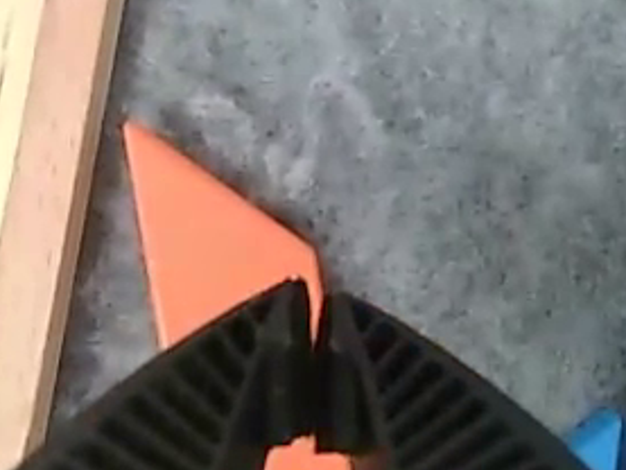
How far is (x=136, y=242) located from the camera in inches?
6.53

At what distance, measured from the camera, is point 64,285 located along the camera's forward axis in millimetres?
161

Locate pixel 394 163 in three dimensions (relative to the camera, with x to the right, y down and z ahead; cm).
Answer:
(1.3, -1.1, 16.4)

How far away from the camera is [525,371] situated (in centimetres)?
16.6

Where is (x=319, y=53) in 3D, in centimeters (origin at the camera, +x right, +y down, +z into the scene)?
(0.1, -2.9, 16.3)

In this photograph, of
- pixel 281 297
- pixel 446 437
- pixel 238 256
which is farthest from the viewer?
pixel 238 256

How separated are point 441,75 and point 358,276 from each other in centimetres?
3.5

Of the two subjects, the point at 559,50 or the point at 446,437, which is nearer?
the point at 446,437

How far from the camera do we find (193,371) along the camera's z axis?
112 mm

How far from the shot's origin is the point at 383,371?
113 millimetres

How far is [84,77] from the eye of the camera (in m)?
0.156

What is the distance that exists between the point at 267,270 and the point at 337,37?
39 mm

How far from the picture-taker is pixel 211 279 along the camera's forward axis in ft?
0.511

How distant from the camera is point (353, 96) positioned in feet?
0.536

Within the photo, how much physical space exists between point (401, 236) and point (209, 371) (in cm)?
6.0

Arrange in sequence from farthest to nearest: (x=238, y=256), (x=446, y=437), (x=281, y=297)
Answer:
(x=238, y=256) → (x=281, y=297) → (x=446, y=437)

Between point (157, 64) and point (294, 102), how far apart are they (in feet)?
0.075

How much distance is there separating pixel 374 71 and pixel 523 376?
5.5cm

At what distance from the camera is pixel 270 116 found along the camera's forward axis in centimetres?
16.4

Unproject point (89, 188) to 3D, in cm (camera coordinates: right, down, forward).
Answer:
(-3.5, -0.7, 16.2)

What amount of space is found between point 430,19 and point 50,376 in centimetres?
8.2

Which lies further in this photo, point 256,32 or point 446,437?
point 256,32
